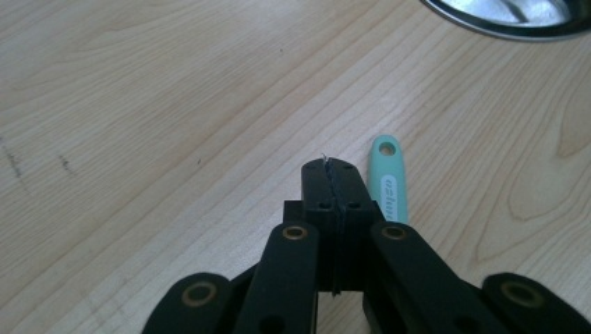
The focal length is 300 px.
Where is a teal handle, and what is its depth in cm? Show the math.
Location: (386, 162)
Edge pixels: (369, 181), (404, 178)
Apparent size = √((404 − 369)² + (181 − 178)²) = 35 px
Physical size ≈ 1.6 cm
Distance from the camera = focal length × physical size / apparent size = 300 × 1.6 / 35 = 13.7 cm
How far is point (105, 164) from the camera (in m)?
0.152
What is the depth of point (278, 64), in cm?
17.1
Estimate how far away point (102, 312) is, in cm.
12.6
